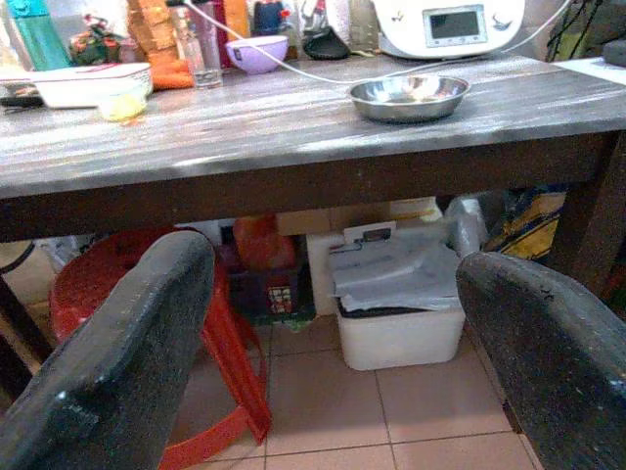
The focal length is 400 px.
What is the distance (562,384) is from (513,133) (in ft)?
1.47

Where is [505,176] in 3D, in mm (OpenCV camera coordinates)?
(236, -72, 497)

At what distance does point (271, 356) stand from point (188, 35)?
0.80m

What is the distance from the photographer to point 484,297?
0.09 m

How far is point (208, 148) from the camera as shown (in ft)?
1.63

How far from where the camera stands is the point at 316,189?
485 millimetres

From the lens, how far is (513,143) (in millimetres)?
466

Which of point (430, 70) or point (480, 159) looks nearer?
point (480, 159)

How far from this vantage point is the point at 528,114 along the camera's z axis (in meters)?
0.49

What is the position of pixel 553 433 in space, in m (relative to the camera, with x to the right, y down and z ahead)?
(0.042, 0.035, 0.070)

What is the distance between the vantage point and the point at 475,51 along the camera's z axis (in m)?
0.76

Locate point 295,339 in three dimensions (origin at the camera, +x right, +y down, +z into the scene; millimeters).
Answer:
(-58, 298, 1137)

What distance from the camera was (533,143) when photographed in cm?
46.8

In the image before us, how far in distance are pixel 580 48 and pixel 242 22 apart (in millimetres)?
791

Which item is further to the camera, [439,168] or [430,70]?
[430,70]

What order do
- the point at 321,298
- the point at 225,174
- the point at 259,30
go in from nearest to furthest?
the point at 225,174 → the point at 259,30 → the point at 321,298

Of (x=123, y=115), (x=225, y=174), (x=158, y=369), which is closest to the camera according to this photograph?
(x=158, y=369)

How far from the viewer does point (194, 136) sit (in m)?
0.55

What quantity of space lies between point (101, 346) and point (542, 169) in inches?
21.41

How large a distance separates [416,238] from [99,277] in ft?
2.37

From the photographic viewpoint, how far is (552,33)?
3.278 ft

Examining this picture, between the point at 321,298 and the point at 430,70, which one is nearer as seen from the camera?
the point at 430,70

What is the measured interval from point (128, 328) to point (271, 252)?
104.6cm
